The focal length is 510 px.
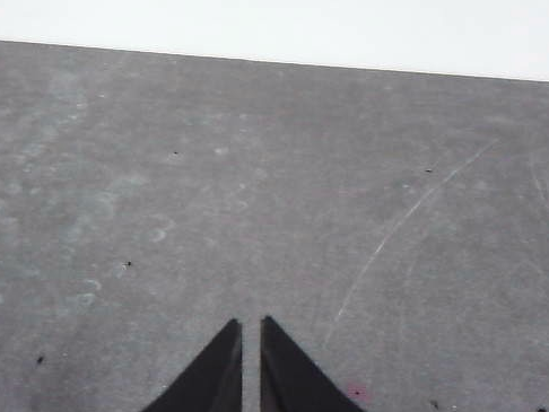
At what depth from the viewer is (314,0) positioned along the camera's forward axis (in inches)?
25.71

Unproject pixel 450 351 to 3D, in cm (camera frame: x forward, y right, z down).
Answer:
(28.5, 9.6, 8.0)

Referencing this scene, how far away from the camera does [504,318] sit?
1.023ft

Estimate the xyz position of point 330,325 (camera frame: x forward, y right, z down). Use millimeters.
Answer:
(293, 32, 69)

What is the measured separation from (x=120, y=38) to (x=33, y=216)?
0.399 meters

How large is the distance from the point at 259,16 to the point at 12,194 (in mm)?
413

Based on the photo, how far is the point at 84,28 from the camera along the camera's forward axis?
2.195ft

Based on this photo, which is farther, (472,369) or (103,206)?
(103,206)

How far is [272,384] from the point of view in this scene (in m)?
0.095

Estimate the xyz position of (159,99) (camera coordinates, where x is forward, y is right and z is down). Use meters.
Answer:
(0.558, -0.126, -0.117)

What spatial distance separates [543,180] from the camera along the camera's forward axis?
1.552 ft

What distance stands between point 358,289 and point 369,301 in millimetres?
12

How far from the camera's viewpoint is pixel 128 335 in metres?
0.271

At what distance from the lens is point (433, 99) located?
632 millimetres

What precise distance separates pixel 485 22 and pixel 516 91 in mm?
98

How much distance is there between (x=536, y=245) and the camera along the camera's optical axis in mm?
383

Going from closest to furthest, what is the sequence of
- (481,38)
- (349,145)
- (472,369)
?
(472,369) → (349,145) → (481,38)

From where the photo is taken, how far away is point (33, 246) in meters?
0.325

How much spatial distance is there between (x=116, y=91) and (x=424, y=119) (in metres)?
0.344

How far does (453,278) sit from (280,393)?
0.914 ft

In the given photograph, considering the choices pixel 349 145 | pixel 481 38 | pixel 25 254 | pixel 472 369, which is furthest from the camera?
pixel 481 38

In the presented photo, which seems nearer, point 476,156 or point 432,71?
point 476,156

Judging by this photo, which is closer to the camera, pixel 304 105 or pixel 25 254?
pixel 25 254
